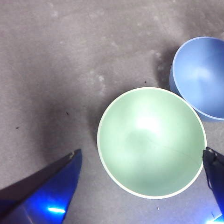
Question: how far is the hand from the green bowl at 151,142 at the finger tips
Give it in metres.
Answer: 0.223 m

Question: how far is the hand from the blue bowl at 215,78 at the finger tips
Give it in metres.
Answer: 0.320 m

